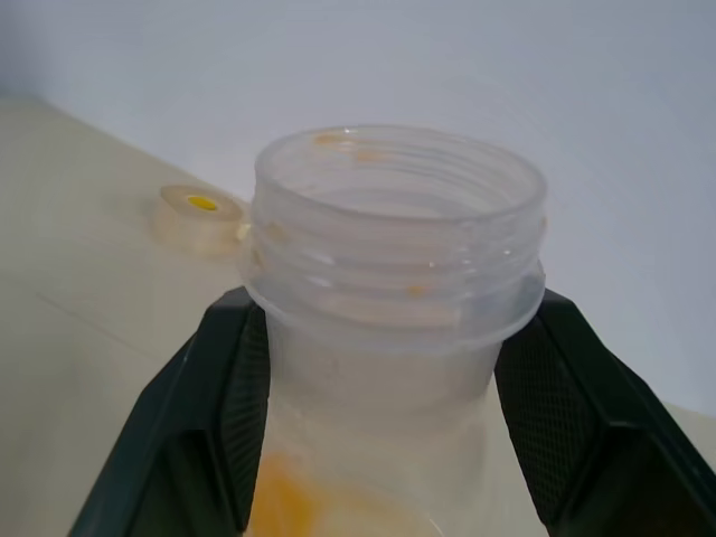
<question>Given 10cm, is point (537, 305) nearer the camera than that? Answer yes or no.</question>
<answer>yes</answer>
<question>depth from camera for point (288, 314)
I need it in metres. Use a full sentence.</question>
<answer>Looking through the camera, point (288, 314) is about 0.072m away.</answer>
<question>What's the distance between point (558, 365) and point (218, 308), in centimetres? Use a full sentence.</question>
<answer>Between point (558, 365) and point (218, 308), the distance is 5.5cm.</answer>
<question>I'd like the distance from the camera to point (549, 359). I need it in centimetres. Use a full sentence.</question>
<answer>Point (549, 359) has a depth from the camera of 6.7cm.</answer>
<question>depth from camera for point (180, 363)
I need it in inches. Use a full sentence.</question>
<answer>The estimated depth of point (180, 363) from the camera is 2.6in.</answer>
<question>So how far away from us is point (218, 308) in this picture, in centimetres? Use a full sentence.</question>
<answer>Point (218, 308) has a depth from the camera of 7.5cm.</answer>
